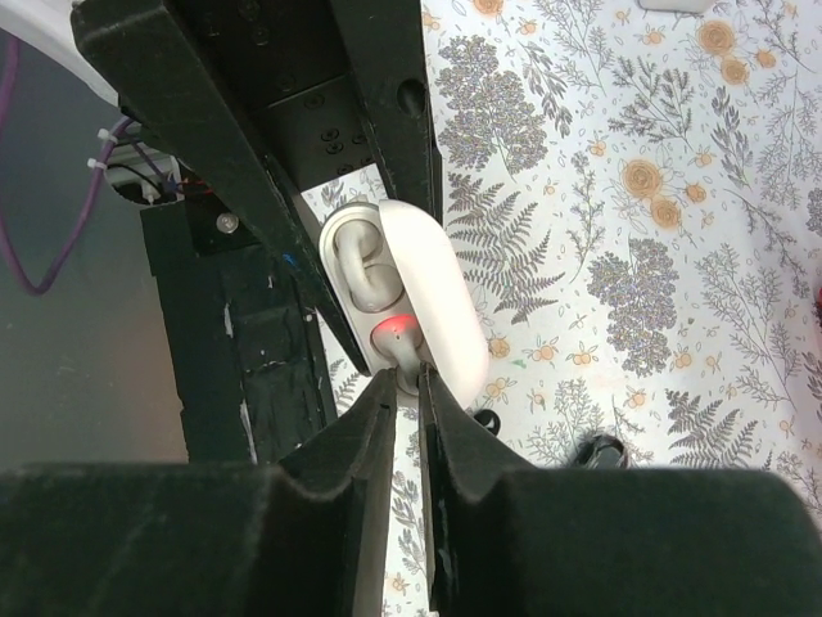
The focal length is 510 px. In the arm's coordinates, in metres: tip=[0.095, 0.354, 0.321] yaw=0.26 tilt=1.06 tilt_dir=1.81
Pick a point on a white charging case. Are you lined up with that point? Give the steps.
White charging case: at (415, 247)
Going straight down, the gripper lands at: (406, 379)
Gap right in the image ≈ 0.001 m
Gap up in the image ≈ 0.032 m
Image right, in the arm's axes = (cos(yaw), sin(yaw)) = (cos(0.26), sin(0.26)) = (0.966, 0.257)
Image up, in the arm's axes = (-sin(yaw), cos(yaw)) = (-0.257, 0.966)
Move = gap right · image right + gap up · image up = 0.001 · (0.966, 0.257) + 0.032 · (-0.257, 0.966) = (-0.007, 0.031) m
Goal = tip + move = (0.095, 0.354) + (-0.007, 0.031) = (0.088, 0.385) m
Length of the move = √((-0.007)² + 0.031²) = 0.032 m
Lined up (within 0.02 m)? 0.032 ≥ 0.02, so no
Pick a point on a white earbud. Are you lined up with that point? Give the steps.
White earbud: at (375, 286)
Going straight down, the gripper lands at: (406, 379)
Gap right in the image ≈ -0.010 m
Gap up in the image ≈ 0.026 m
Image right, in the arm's axes = (cos(yaw), sin(yaw)) = (cos(0.26), sin(0.26)) = (0.966, 0.257)
Image up, in the arm's axes = (-sin(yaw), cos(yaw)) = (-0.257, 0.966)
Move = gap right · image right + gap up · image up = -0.010 · (0.966, 0.257) + 0.026 · (-0.257, 0.966) = (-0.016, 0.023) m
Goal = tip + move = (0.095, 0.354) + (-0.016, 0.023) = (0.079, 0.377) m
Length of the move = √((-0.016)² + 0.023²) = 0.028 m
Lined up (within 0.02 m)? 0.028 ≥ 0.02, so no
